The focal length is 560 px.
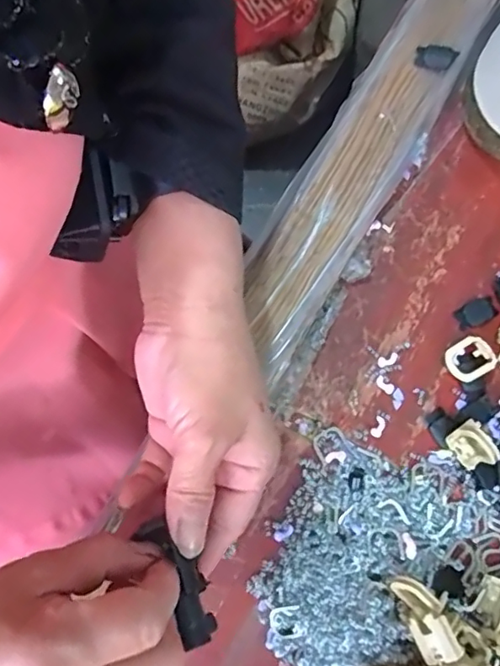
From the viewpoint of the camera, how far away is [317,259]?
31.6 centimetres

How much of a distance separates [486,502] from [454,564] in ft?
0.12

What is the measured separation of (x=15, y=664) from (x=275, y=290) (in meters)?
0.20

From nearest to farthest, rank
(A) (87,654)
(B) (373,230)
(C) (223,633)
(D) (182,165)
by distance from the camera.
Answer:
(A) (87,654) → (D) (182,165) → (C) (223,633) → (B) (373,230)

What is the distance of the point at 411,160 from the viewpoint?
0.34 metres

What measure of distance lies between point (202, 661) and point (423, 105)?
1.075 feet

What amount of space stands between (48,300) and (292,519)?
173 mm

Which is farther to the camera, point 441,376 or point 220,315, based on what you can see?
point 441,376

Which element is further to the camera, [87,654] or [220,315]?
[220,315]

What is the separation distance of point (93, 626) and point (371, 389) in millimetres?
188

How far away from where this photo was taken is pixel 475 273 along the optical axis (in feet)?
1.08

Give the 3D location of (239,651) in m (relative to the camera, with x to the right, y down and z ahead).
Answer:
(-0.006, 0.167, 0.297)

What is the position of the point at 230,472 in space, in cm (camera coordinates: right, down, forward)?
(-0.9, 6.2, 25.0)

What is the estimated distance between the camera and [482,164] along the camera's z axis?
340 mm

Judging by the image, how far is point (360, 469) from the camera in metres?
0.31

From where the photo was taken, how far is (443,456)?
12.27 inches

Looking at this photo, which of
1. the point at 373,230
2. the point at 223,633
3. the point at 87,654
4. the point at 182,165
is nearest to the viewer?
the point at 87,654

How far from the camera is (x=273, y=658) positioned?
0.29m

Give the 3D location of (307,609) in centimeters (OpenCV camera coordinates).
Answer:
(2.9, 14.2, 29.2)

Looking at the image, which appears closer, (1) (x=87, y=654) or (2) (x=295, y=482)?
(1) (x=87, y=654)

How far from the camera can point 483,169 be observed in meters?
0.34

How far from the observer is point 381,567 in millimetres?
293

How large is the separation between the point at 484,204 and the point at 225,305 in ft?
0.62
